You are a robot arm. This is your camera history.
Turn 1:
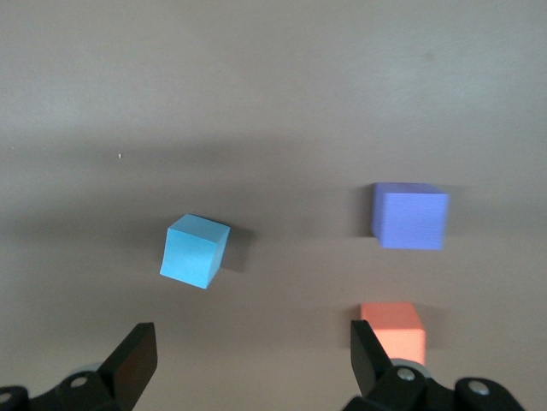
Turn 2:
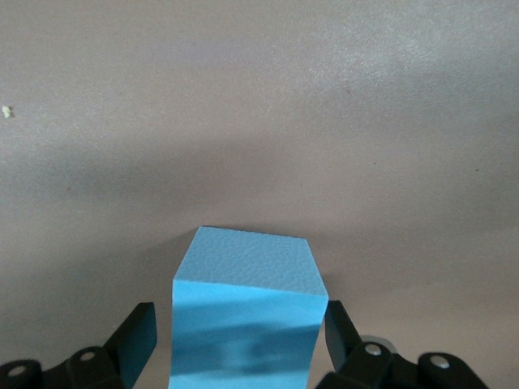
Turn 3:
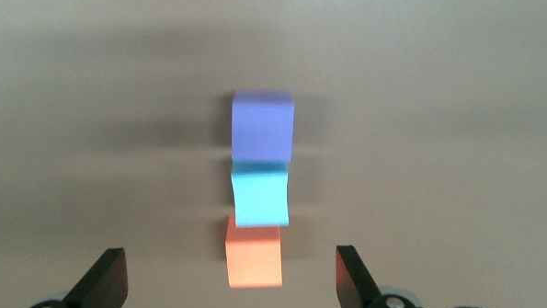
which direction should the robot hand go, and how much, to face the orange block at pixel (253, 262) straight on 1.2 cm right / 12.6 cm down
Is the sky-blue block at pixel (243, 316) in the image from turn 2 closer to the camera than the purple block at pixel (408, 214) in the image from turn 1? yes
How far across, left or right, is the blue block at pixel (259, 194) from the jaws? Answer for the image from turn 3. 1.8 cm right
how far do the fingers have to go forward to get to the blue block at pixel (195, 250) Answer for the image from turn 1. 21.1 cm
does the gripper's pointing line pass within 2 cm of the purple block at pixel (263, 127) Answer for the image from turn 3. no
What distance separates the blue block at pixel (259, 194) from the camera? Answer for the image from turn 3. 37.6 cm
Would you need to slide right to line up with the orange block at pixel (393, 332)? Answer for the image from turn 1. yes
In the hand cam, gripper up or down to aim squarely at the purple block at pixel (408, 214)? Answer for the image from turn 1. up
